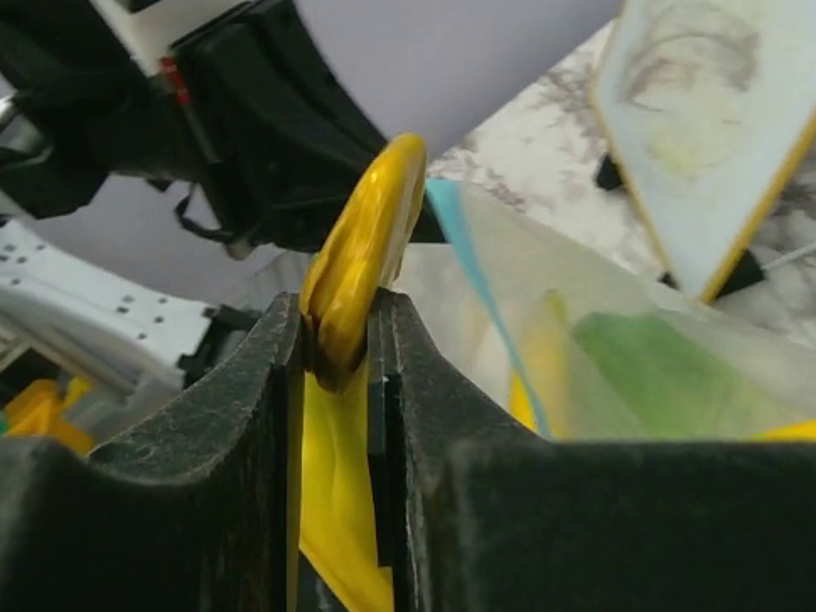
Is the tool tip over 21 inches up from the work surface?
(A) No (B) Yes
A

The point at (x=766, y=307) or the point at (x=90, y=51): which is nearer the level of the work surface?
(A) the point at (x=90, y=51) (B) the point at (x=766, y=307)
B

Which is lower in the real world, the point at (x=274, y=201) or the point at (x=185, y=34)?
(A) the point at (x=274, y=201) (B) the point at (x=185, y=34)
A

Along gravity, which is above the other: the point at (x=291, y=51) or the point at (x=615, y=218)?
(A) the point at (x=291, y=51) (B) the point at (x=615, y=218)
A

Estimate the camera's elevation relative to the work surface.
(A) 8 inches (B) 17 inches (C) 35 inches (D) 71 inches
B

